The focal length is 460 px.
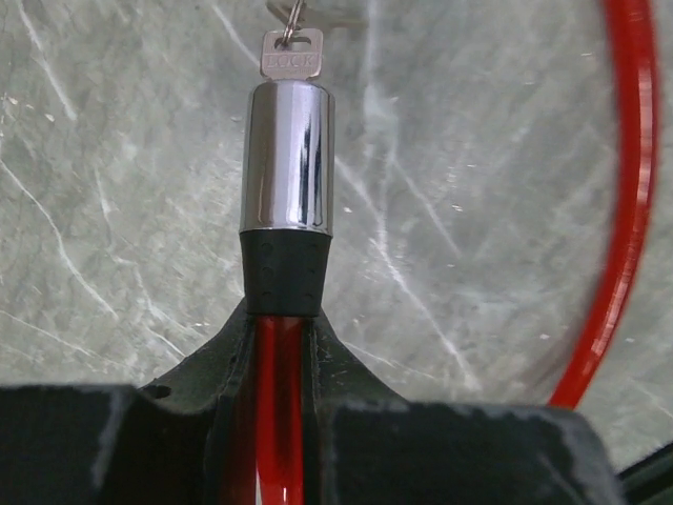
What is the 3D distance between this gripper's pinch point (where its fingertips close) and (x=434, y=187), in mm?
96

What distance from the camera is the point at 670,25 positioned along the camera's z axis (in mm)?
179

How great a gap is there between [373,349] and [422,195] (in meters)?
0.090

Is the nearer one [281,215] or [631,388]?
[281,215]

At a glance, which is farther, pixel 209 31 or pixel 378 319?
pixel 378 319

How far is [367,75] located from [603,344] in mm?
184

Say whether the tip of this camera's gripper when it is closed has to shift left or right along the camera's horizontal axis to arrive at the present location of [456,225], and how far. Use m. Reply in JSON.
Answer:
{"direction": "right", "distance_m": 0.072}

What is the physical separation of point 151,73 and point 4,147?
8.0cm

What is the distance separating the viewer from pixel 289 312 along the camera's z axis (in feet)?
0.363

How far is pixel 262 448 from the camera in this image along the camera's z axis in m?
0.106

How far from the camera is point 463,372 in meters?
0.255

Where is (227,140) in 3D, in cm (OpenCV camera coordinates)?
(-4.8, -4.9, 19.5)

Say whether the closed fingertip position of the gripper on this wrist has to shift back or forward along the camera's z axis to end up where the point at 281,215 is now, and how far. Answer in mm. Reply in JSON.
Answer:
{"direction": "back", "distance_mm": 37}

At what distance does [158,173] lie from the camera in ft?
0.660

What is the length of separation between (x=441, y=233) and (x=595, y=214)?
0.228 feet

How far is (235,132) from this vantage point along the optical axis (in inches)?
7.63

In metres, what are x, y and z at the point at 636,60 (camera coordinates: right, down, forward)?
(0.117, -0.075, 0.184)

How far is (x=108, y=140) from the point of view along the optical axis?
0.194 meters

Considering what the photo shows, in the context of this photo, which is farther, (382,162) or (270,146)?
(382,162)

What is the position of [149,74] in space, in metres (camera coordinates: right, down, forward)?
(-0.077, -0.074, 0.183)

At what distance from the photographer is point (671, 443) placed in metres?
0.282

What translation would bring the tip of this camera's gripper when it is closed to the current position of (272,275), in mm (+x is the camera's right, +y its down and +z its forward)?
(1, -13, -38)

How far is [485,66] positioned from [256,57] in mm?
92

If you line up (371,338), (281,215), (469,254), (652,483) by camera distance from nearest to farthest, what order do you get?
(281,215)
(469,254)
(371,338)
(652,483)

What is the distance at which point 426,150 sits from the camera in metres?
0.199

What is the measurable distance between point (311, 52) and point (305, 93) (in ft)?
0.038

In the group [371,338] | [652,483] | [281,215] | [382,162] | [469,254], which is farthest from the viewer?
[652,483]
